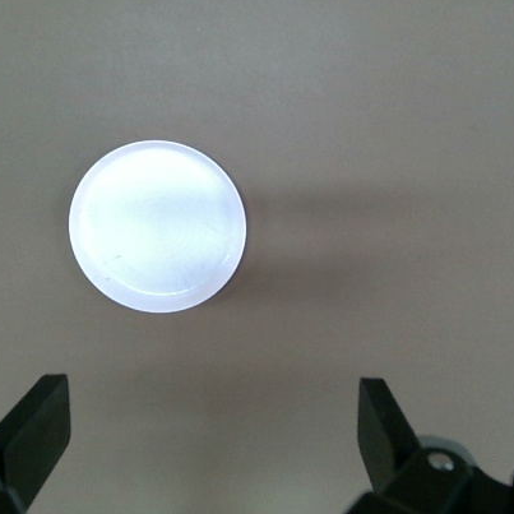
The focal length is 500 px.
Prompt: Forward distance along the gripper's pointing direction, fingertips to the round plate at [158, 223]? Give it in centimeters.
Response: 37.0

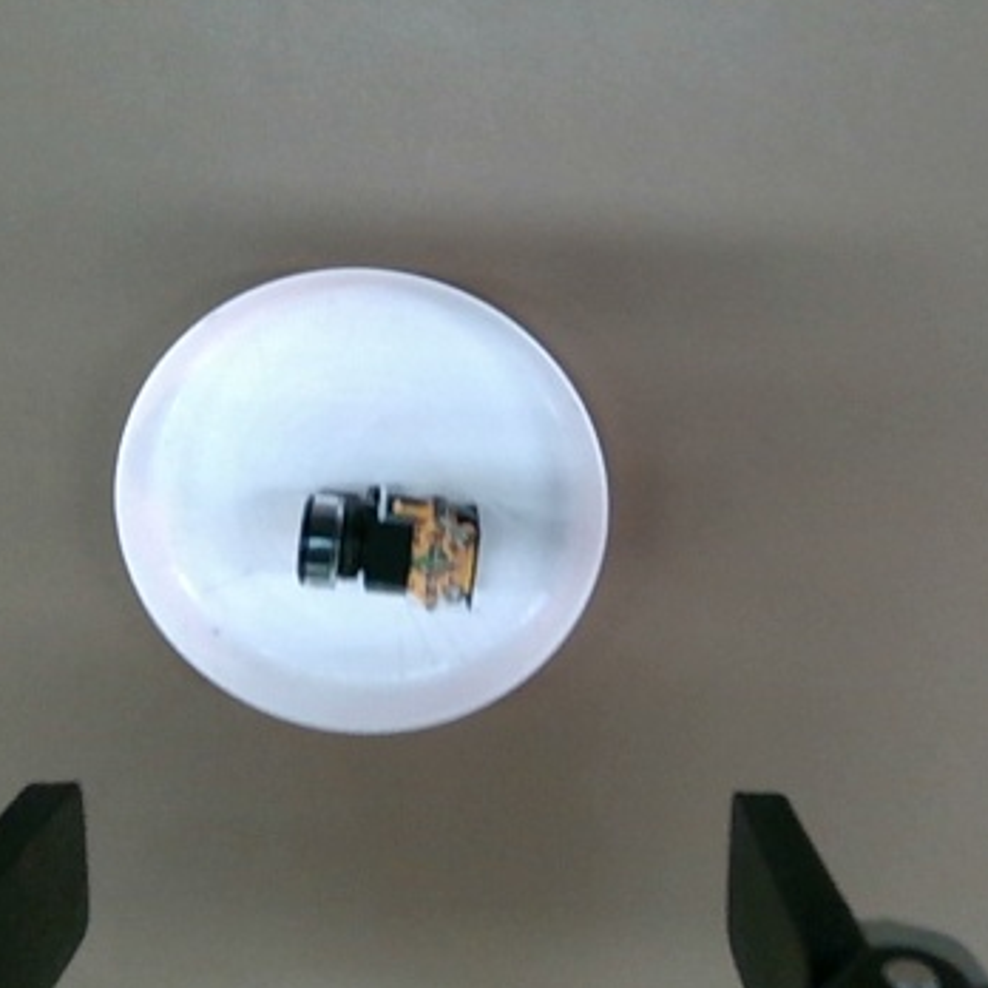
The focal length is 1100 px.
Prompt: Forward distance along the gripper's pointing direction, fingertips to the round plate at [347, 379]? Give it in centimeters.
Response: 25.7

